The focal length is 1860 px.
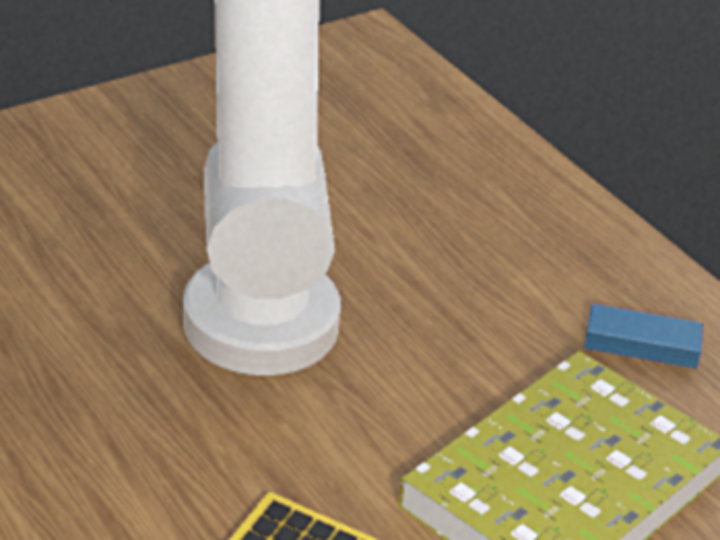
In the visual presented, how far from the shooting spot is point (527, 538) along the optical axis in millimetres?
1396

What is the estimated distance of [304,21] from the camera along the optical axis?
1.397m

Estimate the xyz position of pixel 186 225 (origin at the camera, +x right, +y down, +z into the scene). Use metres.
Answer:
(-0.161, -0.041, 1.722)

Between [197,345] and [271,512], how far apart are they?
0.688 feet

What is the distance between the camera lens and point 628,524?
4.647 ft

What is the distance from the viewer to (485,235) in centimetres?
174.5

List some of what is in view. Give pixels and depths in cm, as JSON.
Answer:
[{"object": "block", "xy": [644, 336], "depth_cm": 161.0}, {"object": "book", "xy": [564, 481], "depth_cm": 144.8}]

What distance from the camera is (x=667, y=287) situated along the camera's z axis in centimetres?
170.3

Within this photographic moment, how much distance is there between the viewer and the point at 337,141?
1.852 meters

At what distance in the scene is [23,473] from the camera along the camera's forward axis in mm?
1449

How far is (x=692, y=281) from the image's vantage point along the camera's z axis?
1.714m

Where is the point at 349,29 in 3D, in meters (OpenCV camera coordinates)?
(-0.011, -0.262, 2.026)

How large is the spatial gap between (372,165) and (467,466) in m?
0.455
